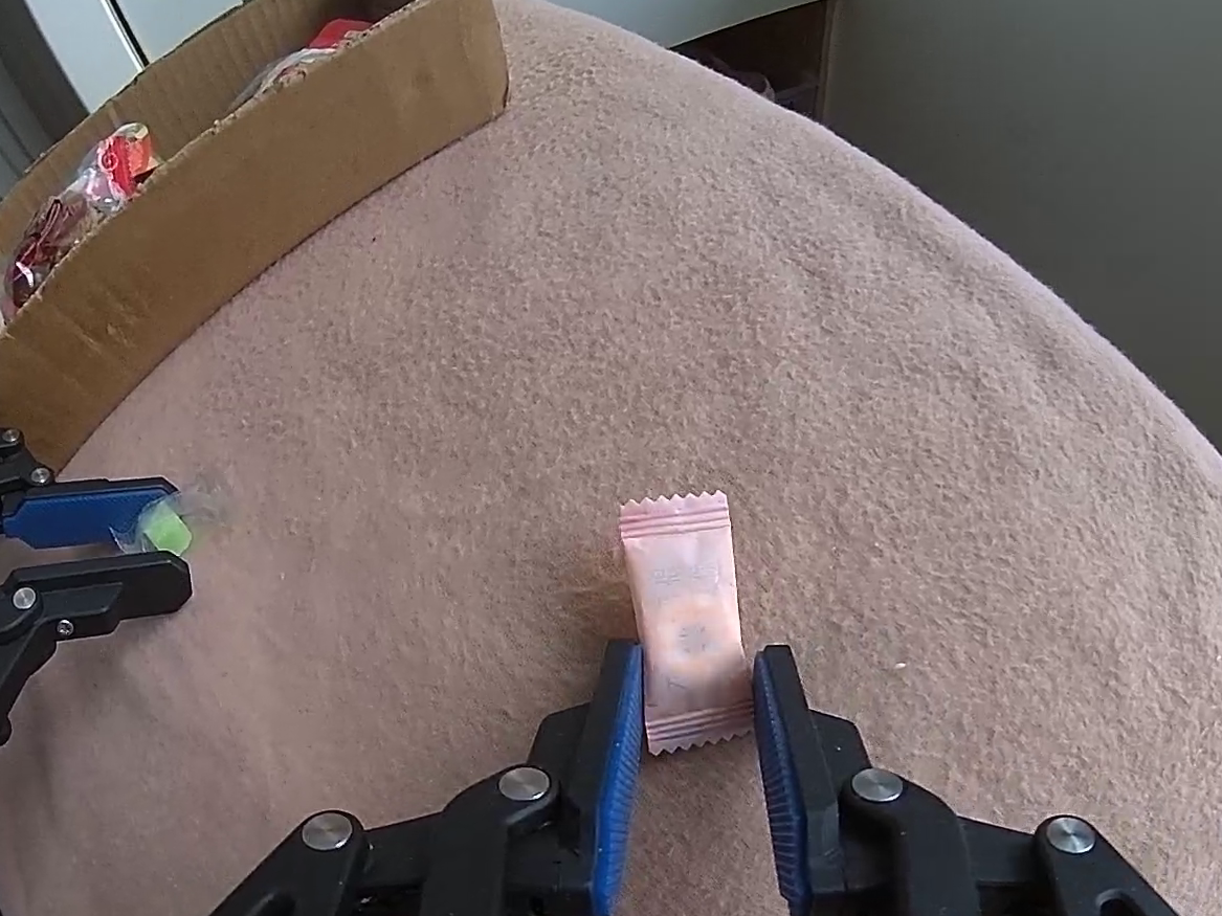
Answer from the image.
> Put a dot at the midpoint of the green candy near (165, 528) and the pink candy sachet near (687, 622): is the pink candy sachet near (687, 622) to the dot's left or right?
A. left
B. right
B. right
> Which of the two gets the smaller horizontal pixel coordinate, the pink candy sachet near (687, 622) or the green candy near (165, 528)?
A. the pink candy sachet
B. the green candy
B. the green candy
